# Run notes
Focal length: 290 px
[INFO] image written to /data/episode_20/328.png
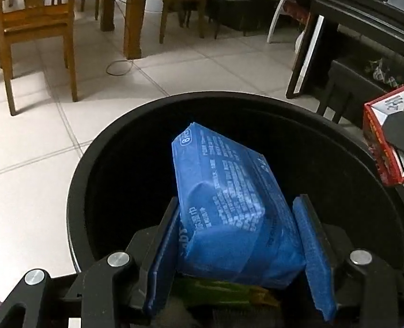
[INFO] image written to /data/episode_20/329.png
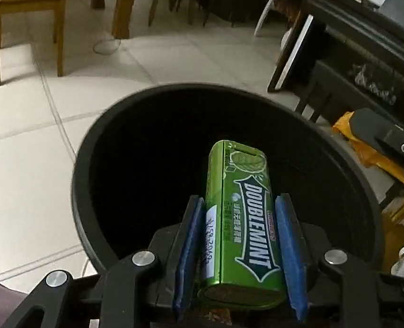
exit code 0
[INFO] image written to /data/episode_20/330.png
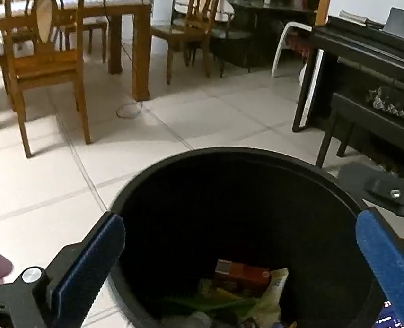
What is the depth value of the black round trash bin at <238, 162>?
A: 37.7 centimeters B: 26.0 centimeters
A
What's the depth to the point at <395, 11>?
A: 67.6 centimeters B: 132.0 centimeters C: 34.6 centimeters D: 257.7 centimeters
B
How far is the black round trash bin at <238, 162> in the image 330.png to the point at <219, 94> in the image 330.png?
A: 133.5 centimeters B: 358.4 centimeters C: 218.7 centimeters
C
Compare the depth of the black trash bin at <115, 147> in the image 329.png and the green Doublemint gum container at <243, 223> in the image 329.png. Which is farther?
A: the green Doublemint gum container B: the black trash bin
B
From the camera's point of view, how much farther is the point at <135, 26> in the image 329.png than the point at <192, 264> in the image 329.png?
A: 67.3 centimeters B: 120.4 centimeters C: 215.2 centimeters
C
